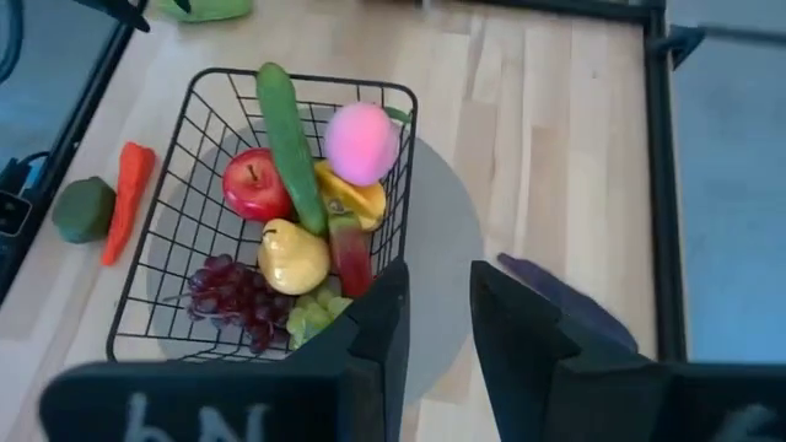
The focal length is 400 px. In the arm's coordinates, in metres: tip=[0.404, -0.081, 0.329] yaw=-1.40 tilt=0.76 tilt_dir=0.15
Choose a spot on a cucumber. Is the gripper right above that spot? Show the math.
Cucumber: at (289, 140)
Going straight down, the gripper lands at: (393, 358)
Gap right in the image ≈ -0.102 m
Gap up in the image ≈ 0.189 m
Image right, in the arm's axes = (cos(yaw), sin(yaw)) = (cos(-1.40), sin(-1.40)) = (0.170, -0.985)
Image up, in the arm's axes = (-sin(yaw), cos(yaw)) = (0.985, 0.170)
Move = gap right × image right + gap up × image up = -0.102 × (0.170, -0.985) + 0.189 × (0.985, 0.170) = (0.169, 0.133) m
New position = tip + move = (0.404, -0.081) + (0.169, 0.133) = (0.573, 0.052) m
Length of the move = √(0.169² + 0.133²) = 0.215 m
Lined up (within 0.02 m)? 0.215 ≥ 0.02, so no
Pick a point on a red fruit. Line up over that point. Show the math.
Red fruit: at (252, 182)
Going straight down, the gripper lands at: (393, 358)
Gap right in the image ≈ -0.148 m
Gap up in the image ≈ 0.168 m
Image right, in the arm's axes = (cos(yaw), sin(yaw)) = (cos(-1.40), sin(-1.40)) = (0.170, -0.985)
Image up, in the arm's axes = (-sin(yaw), cos(yaw)) = (0.985, 0.170)
Move = gap right × image right + gap up × image up = -0.148 × (0.170, -0.985) + 0.168 × (0.985, 0.170) = (0.140, 0.174) m
New position = tip + move = (0.404, -0.081) + (0.140, 0.174) = (0.544, 0.093) m
Length of the move = √(0.140² + 0.174²) = 0.223 m
Already lined up (within 0.02 m)? 0.223 ≥ 0.02, so no
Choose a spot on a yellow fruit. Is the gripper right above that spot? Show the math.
Yellow fruit: at (292, 255)
Going straight down, the gripper lands at: (393, 358)
Gap right in the image ≈ -0.099 m
Gap up in the image ≈ 0.090 m
Image right, in the arm's axes = (cos(yaw), sin(yaw)) = (cos(-1.40), sin(-1.40)) = (0.170, -0.985)
Image up, in the arm's axes = (-sin(yaw), cos(yaw)) = (0.985, 0.170)
Move = gap right × image right + gap up × image up = -0.099 × (0.170, -0.985) + 0.090 × (0.985, 0.170) = (0.072, 0.113) m
New position = tip + move = (0.404, -0.081) + (0.072, 0.113) = (0.476, 0.032) m
Length of the move = √(0.072² + 0.113²) = 0.134 m
Lined up (within 0.02 m)? 0.134 ≥ 0.02, so no
